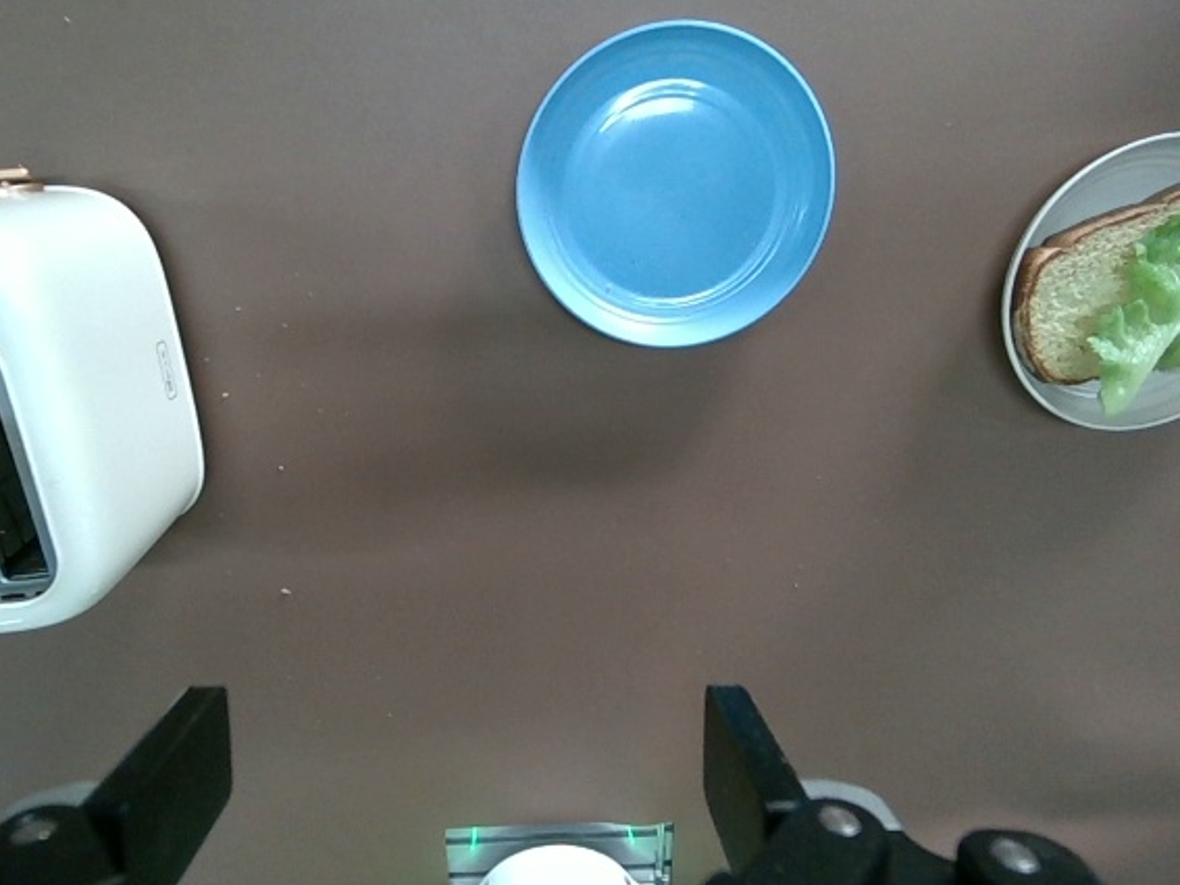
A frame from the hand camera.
Question: From the white toaster at pixel (17, 305), in which camera directions and by how much does the blue plate at pixel (677, 150) lie? Left/right, up/down, forward/back please. Use m.
Answer: Right by 0.339 m, up by 0.113 m, forward by 0.131 m.

Question: Given a 0.1 m finger opening, is the blue plate at pixel (677, 150) too wide?
Answer: Yes.

